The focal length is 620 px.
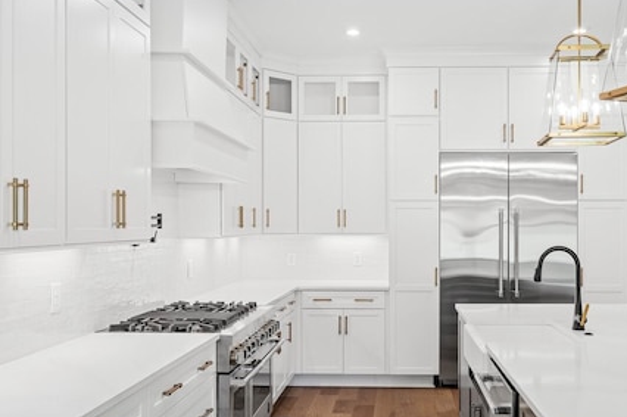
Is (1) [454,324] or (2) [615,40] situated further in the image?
(1) [454,324]

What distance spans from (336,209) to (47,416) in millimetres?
4018

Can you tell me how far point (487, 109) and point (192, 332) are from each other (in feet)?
10.9

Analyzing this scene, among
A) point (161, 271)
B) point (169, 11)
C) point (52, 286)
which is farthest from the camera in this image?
point (161, 271)

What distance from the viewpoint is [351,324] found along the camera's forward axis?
537 centimetres

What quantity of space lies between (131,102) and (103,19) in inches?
15.5

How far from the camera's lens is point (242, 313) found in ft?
12.0

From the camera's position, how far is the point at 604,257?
508cm

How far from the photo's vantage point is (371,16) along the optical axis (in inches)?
177

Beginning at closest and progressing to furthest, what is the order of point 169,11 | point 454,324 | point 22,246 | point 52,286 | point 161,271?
1. point 22,246
2. point 52,286
3. point 169,11
4. point 161,271
5. point 454,324

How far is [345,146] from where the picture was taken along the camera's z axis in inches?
223

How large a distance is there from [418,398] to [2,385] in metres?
3.58

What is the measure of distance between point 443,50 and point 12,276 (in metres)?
3.87

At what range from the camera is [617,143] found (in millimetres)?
5051

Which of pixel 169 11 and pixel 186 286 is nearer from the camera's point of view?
pixel 169 11

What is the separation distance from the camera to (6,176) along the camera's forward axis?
1.99m

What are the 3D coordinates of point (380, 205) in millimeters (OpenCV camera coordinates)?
(611, -26, 5626)

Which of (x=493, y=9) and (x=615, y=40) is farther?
(x=493, y=9)

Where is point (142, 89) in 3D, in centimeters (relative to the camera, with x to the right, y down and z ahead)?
(-79, -55, 301)

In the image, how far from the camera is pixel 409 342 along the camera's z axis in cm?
530

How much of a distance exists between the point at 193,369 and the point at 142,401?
545 millimetres

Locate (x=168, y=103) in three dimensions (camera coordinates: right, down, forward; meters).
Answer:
(-0.73, -0.53, 3.26)

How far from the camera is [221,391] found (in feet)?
10.2
